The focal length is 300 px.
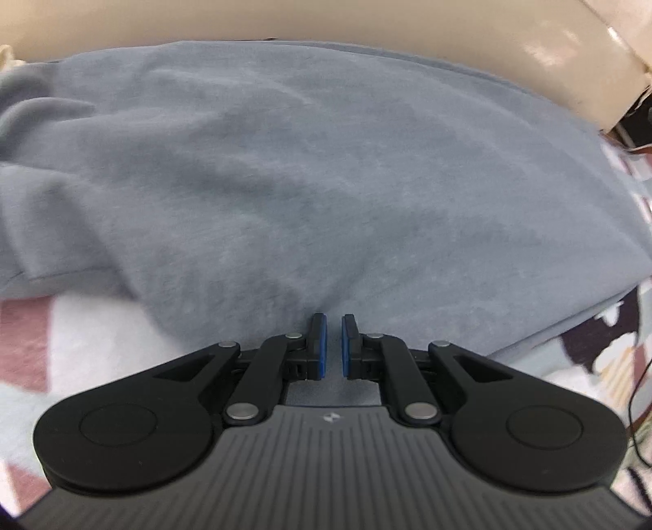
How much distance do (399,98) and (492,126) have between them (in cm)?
11.5

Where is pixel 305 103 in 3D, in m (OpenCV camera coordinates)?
(-0.020, -0.133, 0.218)

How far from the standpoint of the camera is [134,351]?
0.435 feet

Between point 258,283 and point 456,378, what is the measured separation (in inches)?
4.45

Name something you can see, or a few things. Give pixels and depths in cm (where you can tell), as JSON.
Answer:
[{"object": "grey knit garment", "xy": [326, 183], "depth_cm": 18.9}, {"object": "black cable", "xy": [635, 390]}, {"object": "cream padded headboard", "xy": [366, 24], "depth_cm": 31.5}, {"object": "checked bedspread", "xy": [94, 347], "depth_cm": 12.6}]

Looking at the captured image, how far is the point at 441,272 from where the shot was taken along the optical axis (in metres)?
0.192

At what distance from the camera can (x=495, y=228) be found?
21.1 centimetres

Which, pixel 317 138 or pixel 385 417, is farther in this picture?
pixel 317 138

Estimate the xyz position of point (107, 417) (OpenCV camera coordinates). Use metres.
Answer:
(-0.053, 0.035, 0.050)

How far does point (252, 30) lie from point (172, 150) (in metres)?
0.271

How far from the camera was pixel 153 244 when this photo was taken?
0.481 feet

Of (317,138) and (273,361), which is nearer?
(273,361)

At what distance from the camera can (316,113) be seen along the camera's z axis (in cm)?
21.8

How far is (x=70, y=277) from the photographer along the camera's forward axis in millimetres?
136

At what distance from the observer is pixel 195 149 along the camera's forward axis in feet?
0.567

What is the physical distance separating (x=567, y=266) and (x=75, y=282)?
1.303ft

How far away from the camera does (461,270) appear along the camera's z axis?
19.6cm

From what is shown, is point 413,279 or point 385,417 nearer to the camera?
point 385,417
